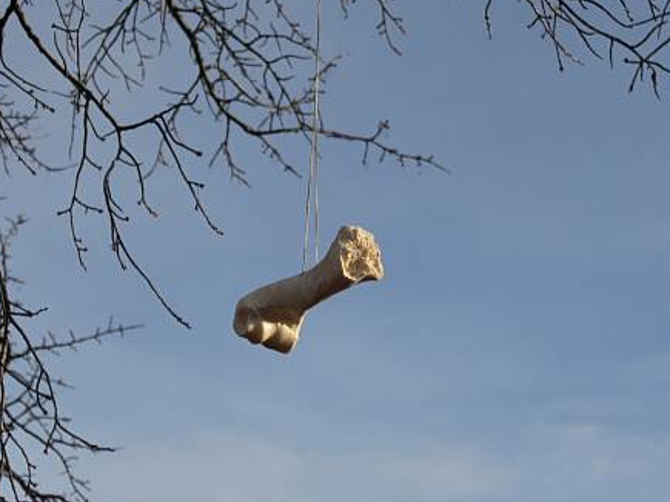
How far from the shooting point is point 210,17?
5.89 metres

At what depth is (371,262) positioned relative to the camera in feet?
11.2

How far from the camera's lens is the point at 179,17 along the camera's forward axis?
5888 millimetres

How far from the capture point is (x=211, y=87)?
19.0 feet

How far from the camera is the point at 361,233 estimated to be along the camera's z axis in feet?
11.1

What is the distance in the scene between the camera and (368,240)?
3405 millimetres

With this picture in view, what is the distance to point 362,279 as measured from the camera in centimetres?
341

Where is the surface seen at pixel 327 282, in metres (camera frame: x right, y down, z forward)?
(-0.02, 0.07, 3.43)

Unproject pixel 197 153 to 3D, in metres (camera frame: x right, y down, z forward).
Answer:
(-0.46, -0.33, 5.11)

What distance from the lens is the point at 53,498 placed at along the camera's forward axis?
559 cm

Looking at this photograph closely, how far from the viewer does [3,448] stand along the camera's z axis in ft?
15.3

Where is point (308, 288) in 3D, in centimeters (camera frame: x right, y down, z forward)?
(-6, 9, 350)
